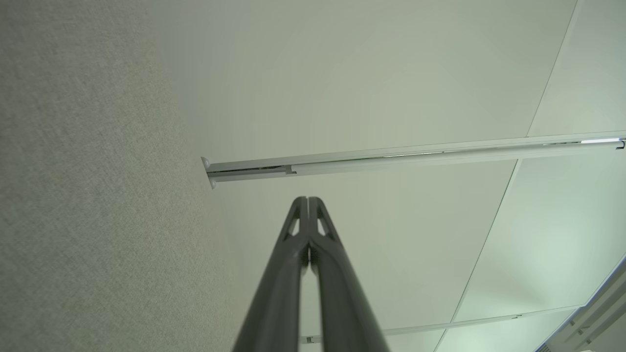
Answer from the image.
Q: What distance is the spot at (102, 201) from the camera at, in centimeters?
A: Approximately 17.4 centimeters.
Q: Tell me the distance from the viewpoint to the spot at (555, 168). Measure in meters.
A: Around 0.815 meters.
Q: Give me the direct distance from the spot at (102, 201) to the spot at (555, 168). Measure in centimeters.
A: About 120.4 centimeters apart.
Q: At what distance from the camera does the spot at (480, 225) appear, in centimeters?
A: Its depth is about 93.4 centimeters.
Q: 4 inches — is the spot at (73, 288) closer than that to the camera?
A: Nope
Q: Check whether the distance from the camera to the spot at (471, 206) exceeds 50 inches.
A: Nope
